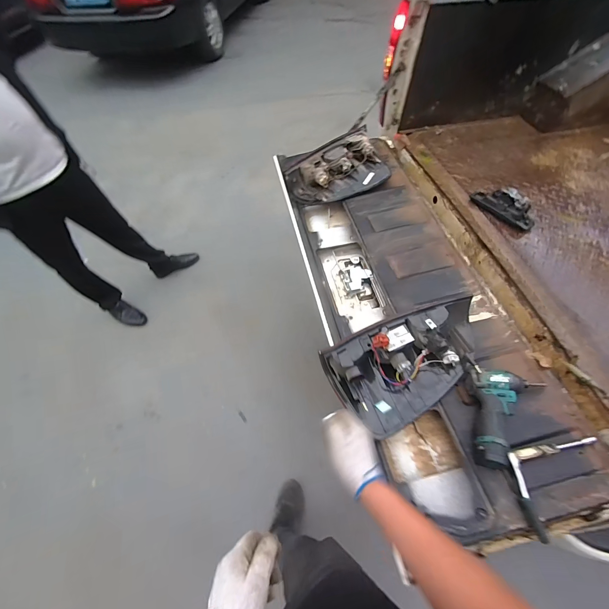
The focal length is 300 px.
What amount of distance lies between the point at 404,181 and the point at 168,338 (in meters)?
1.40

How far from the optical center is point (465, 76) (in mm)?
1197

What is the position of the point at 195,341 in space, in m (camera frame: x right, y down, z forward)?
(-0.588, 0.198, 1.637)

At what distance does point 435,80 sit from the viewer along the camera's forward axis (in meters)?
1.18

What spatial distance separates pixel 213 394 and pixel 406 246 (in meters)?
1.07

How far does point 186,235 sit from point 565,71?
221.3cm

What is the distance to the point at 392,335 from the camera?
2.346 feet

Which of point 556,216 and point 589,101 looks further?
point 589,101

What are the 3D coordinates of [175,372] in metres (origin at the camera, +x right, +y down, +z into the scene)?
(-0.616, 0.322, 1.453)

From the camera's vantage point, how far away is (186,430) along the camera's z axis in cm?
139.0

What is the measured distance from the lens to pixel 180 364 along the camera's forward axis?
1.49m

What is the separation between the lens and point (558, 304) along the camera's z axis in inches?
31.54

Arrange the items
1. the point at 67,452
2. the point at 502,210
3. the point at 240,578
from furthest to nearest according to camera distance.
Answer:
1. the point at 67,452
2. the point at 502,210
3. the point at 240,578

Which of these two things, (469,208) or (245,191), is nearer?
(469,208)

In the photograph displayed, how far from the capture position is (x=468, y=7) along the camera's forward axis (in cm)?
101.2

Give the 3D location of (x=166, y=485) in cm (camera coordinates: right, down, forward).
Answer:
(-59.4, 78.3, 131.5)

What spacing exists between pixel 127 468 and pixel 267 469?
1.968ft

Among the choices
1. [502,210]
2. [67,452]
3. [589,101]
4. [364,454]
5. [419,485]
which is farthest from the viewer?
[67,452]

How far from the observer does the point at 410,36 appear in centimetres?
107.0

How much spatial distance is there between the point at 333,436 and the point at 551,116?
62.41 inches

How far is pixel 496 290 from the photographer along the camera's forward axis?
0.91 meters

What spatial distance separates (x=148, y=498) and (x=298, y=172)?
57.31 inches

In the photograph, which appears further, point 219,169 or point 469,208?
point 219,169
